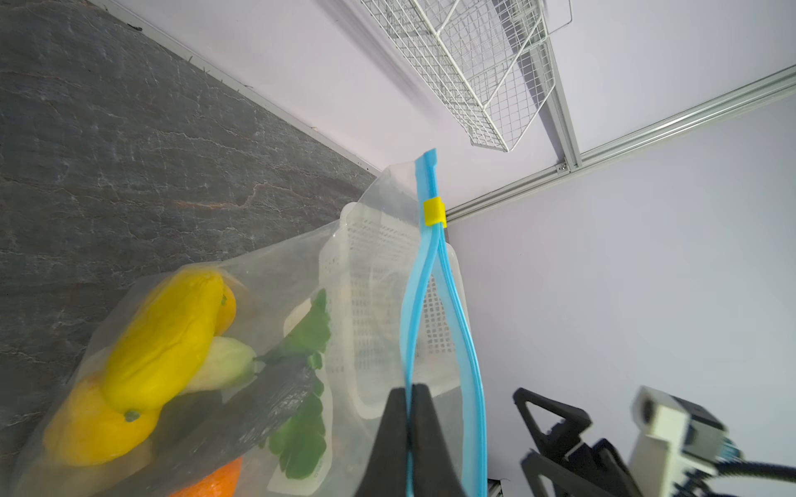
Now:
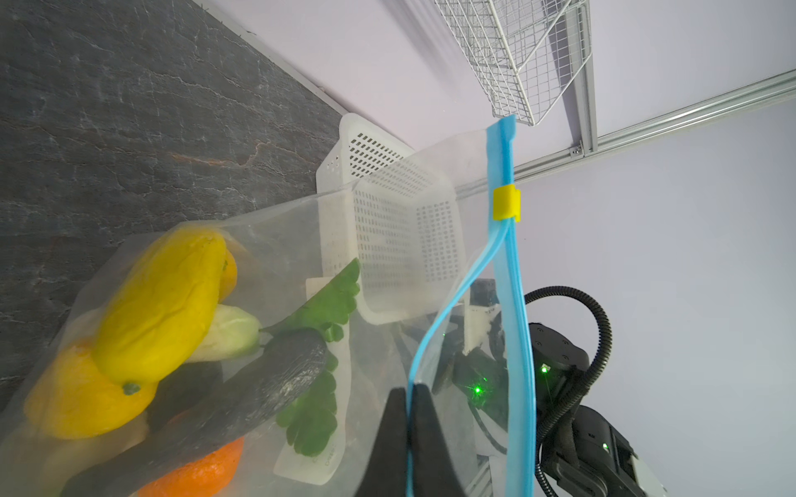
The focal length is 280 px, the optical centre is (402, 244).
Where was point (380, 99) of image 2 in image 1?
[370, 134]
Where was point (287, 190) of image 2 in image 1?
[283, 225]
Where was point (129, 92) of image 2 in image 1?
[139, 151]
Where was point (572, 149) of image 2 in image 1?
[558, 166]
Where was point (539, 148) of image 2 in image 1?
[523, 168]
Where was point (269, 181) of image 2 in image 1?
[266, 218]
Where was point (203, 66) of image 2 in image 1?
[205, 121]
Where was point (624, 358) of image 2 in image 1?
[627, 369]
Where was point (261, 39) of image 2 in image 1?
[257, 91]
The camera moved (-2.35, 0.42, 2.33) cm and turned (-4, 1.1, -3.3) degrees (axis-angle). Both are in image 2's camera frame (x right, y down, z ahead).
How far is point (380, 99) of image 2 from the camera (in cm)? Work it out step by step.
Same point in image 1: (370, 134)
Lens distortion: small, but non-square pixels can throw off triangulation
Depth ≈ 55.4 cm
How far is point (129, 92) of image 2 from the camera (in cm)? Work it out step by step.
Same point in image 1: (139, 151)
Lens distortion: small, but non-square pixels can throw off triangulation
Depth ≈ 26.9 cm
